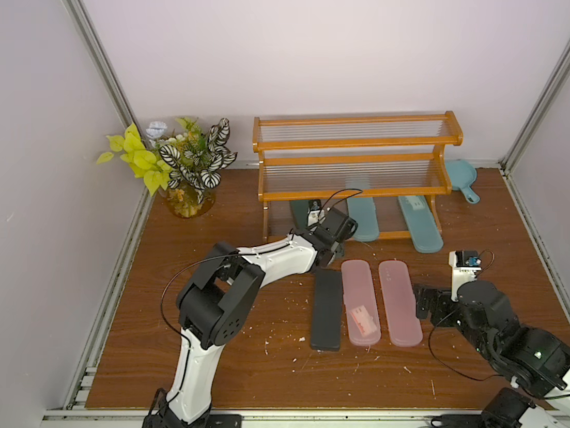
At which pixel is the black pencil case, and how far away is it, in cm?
(327, 293), 92.4 cm
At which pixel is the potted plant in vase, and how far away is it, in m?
(185, 159), 0.904 m
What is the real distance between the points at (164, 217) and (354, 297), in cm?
60.6
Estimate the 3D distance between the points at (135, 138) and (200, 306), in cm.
57.6
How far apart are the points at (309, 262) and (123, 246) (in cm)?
68.2
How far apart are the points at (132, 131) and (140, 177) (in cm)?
13.1
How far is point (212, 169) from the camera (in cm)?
92.9
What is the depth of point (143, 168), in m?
0.920
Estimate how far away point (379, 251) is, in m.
1.027
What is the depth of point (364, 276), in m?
0.969
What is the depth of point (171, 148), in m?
0.890
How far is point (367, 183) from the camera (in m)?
1.123
